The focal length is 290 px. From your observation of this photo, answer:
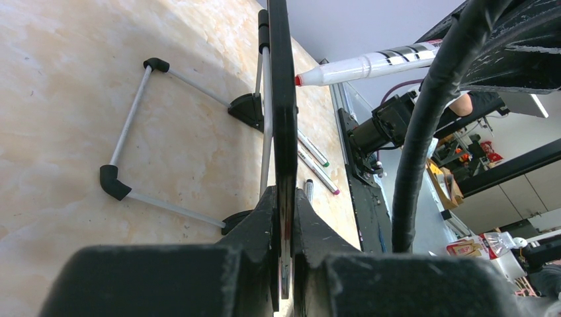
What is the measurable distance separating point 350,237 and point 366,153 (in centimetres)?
22.3

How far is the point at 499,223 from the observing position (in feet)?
11.813

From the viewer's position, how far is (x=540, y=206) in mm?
3369

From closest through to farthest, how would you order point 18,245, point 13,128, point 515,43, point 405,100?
point 515,43, point 18,245, point 13,128, point 405,100

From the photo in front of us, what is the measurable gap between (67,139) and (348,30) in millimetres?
709

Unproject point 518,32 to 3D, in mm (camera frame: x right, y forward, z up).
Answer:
(96, 116, 52)

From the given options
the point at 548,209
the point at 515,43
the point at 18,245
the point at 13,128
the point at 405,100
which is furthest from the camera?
the point at 548,209

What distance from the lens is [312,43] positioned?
2.512 ft

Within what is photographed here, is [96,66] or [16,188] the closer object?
[16,188]

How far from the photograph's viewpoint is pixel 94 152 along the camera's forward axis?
0.646ft

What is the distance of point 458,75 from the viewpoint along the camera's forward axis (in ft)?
0.243

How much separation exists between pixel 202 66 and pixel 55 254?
10.07 inches

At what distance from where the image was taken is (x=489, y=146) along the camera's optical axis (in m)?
3.798

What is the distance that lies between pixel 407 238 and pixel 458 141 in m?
4.656

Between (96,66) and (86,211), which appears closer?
(86,211)

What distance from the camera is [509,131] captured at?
12.056ft

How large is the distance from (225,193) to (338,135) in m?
0.357

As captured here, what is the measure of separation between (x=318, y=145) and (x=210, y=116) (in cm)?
22.1

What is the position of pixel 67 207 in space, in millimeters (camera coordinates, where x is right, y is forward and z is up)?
(-130, 169, -29)

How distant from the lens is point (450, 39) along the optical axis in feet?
0.233

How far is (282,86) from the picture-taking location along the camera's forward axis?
0.227ft

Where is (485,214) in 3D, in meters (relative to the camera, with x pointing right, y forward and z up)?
(2.605, 3.686, -0.728)
